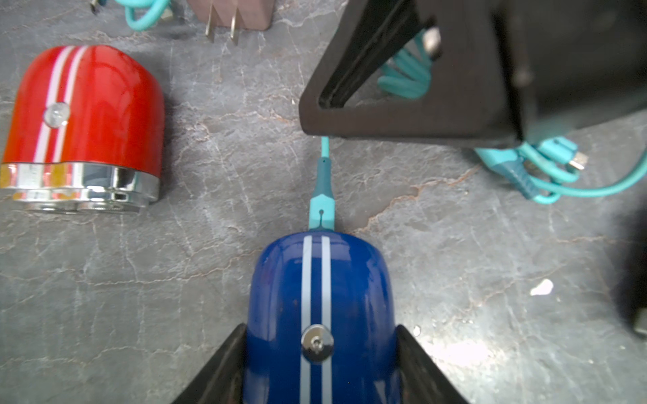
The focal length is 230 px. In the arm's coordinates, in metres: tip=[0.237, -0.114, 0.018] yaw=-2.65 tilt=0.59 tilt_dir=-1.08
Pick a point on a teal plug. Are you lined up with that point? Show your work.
Teal plug: at (320, 209)
Spot straight below the gripper: (321, 332)
Gap right in the image ≈ 0.000 m
Gap up in the image ≈ 0.048 m
Image right, in the arm's axes = (cos(yaw), sin(yaw)) = (cos(-2.65), sin(-2.65)) = (-0.882, -0.472)
Image up, in the arm's axes = (-sin(yaw), cos(yaw)) = (0.472, -0.882)
Move = gap right × image right + gap up × image up = 0.000 × (-0.882, -0.472) + 0.048 × (0.472, -0.882) = (0.023, -0.042) m
New position = tip + move = (0.237, -0.114) + (0.023, -0.042) = (0.260, -0.156) m
Length of the move = √(0.023² + (-0.042)²) = 0.048 m
Lined up (within 0.02 m)? 0.048 ≥ 0.02, so no
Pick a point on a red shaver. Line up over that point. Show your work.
Red shaver: at (83, 118)
Spot straight below the gripper: (321, 332)
Gap right in the image ≈ -0.096 m
Gap up in the image ≈ 0.082 m
Image right, in the arm's axes = (cos(yaw), sin(yaw)) = (cos(-2.65), sin(-2.65)) = (-0.882, -0.472)
Image up, in the arm's axes = (-sin(yaw), cos(yaw)) = (0.472, -0.882)
Move = gap right × image right + gap up × image up = -0.096 × (-0.882, -0.472) + 0.082 × (0.472, -0.882) = (0.123, -0.027) m
New position = tip + move = (0.237, -0.114) + (0.123, -0.027) = (0.360, -0.141) m
Length of the move = √(0.123² + (-0.027)²) = 0.126 m
Lined up before moving (within 0.02 m)? 0.126 ≥ 0.02, so no
